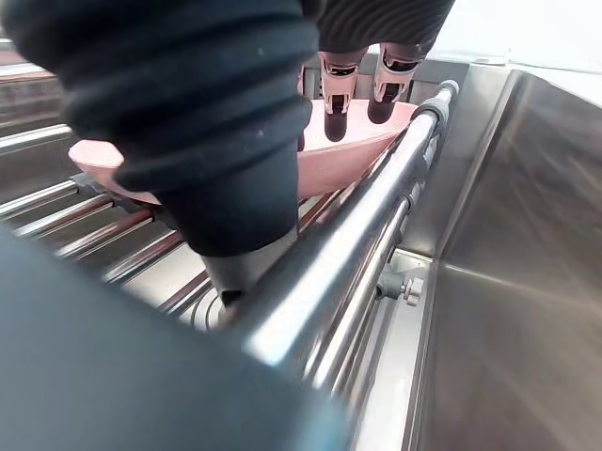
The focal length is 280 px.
### What's the depth to the point at (69, 265) in cm? Roughly is fine.
4 cm.

### When you look at this photo, can you tell me which of the two, the point at (322, 345) or the point at (576, 378), is positioned farther away from the camera that took it?
The point at (576, 378).

### Taking depth into account, what's the distance between the point at (322, 345) and the point at (531, 396) in cm? Roughly is fine.
16 cm.

### i need the depth for the point at (352, 40)
Give it in cm. Roughly is fine.
9 cm.

### The point at (324, 374) and the point at (22, 300): which one is nearer to the camera?
The point at (22, 300).

### What's the camera depth reading for the point at (531, 396) in cm? Roughly is fine.
16 cm.

### How far is the point at (324, 374) located from the point at (22, 300) in cm? Roughly is fine.
6 cm.

